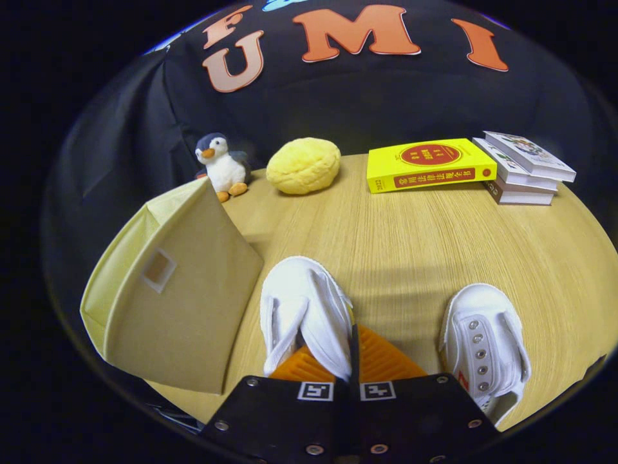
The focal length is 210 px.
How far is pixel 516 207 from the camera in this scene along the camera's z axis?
24.7 centimetres

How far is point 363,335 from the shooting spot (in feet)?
0.38

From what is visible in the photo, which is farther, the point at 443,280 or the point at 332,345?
the point at 443,280

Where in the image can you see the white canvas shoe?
(304, 309)

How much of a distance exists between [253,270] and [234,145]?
2.333 ft

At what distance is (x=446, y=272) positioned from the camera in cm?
22.1

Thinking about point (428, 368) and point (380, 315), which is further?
point (380, 315)

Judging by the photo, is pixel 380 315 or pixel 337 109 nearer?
pixel 380 315

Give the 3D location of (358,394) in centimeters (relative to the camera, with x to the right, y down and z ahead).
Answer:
(1.5, 7.1, 5.6)

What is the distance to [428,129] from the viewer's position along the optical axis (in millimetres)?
492

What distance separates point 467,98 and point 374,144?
0.36 m

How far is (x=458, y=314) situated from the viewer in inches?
5.61

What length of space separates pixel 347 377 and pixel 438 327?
16.2cm

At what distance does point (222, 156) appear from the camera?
1.661 feet

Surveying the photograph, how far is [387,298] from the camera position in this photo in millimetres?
226

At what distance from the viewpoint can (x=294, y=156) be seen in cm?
39.4

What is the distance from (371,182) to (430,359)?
1.124 ft

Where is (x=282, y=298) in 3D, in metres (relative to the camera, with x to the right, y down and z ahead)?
(-0.019, 0.049, 0.133)
